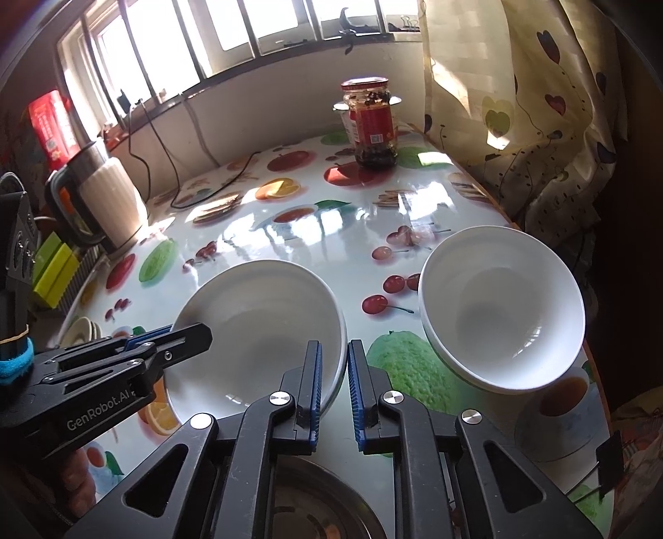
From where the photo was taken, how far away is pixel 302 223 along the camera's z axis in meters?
0.29

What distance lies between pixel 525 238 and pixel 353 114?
0.27m

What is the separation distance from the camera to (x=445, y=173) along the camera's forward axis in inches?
12.00

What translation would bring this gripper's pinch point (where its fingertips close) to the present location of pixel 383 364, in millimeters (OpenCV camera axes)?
(35, 21, 41)

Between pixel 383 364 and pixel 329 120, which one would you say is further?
pixel 329 120

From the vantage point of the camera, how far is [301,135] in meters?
0.52

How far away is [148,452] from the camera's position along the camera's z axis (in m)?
0.15

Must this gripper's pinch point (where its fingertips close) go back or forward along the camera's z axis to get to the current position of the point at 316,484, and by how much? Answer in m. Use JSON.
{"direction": "back", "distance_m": 0.028}

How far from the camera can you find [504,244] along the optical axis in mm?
142

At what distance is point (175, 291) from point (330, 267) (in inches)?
7.65

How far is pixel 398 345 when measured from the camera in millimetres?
176

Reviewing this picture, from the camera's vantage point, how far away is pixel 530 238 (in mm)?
132

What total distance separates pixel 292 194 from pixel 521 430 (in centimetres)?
37.2

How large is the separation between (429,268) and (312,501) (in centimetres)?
15.5

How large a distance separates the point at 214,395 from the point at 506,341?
7.67 inches

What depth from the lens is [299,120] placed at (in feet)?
1.60

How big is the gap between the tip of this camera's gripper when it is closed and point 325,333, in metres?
0.01

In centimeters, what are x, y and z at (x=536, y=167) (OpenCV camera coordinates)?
(37.4, -20.8, 31.6)

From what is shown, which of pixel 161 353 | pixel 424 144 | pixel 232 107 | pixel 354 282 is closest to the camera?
pixel 161 353

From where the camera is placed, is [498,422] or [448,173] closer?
[498,422]

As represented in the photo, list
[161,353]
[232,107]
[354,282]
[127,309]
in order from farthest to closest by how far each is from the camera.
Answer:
[232,107]
[127,309]
[354,282]
[161,353]

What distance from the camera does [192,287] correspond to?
0.27 metres

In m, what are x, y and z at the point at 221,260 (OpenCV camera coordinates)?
(-0.132, -0.026, 0.285)

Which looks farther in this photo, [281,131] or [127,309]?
[281,131]

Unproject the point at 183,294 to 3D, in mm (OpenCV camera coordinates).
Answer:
(-172, 15, 262)

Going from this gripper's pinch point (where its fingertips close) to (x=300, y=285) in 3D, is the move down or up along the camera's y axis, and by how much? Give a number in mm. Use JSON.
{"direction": "up", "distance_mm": 34}

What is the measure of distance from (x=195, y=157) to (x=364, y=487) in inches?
27.82
